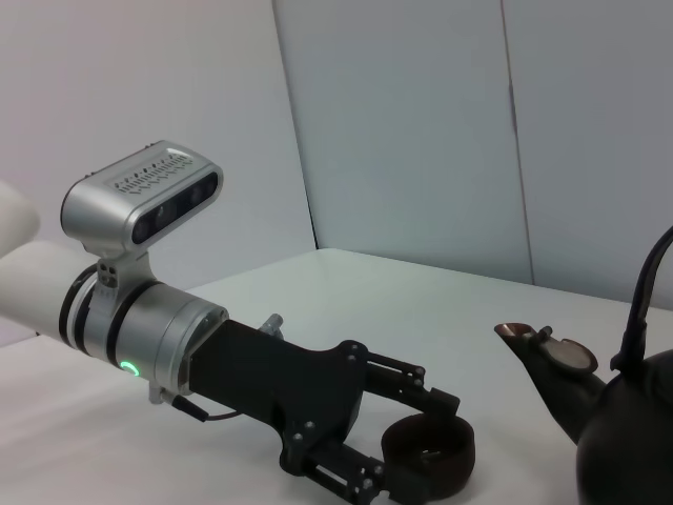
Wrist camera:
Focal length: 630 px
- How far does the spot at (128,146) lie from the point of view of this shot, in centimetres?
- 80 cm
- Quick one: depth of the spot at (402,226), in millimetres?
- 802 mm
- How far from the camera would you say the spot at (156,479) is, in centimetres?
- 41 cm
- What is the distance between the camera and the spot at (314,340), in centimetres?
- 60 cm
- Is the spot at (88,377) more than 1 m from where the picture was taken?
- No
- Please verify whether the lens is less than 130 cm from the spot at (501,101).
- Yes
